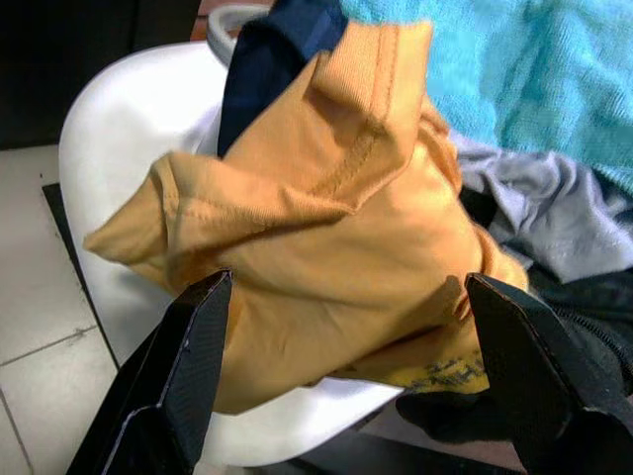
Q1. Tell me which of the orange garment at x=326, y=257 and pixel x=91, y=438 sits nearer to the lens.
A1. pixel x=91, y=438

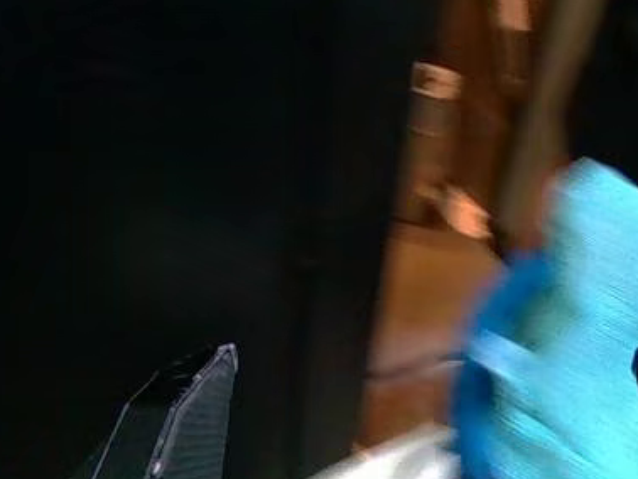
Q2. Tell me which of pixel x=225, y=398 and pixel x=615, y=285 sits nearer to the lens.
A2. pixel x=225, y=398

